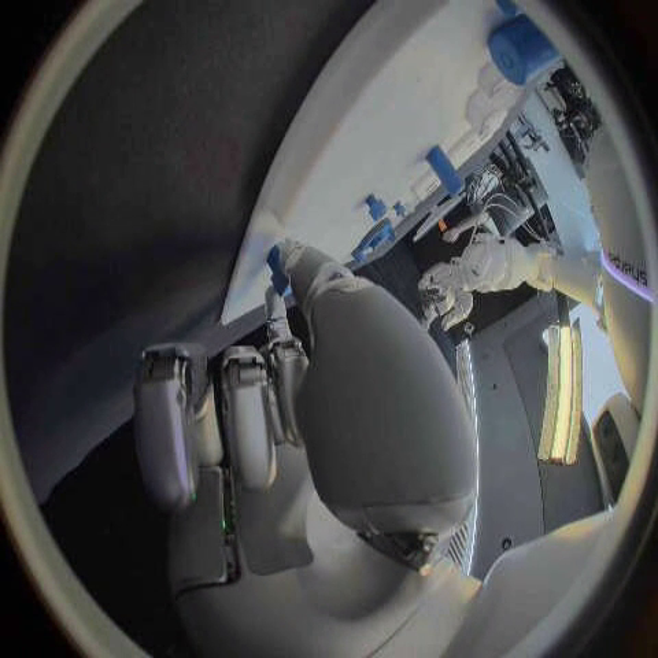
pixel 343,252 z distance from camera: 26 cm
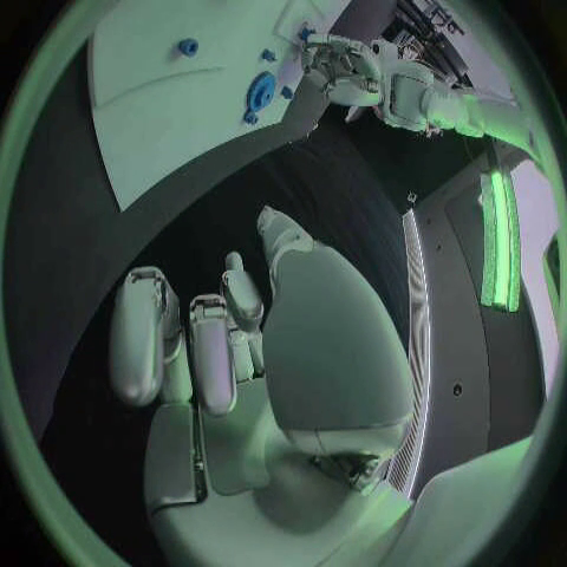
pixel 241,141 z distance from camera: 29 cm
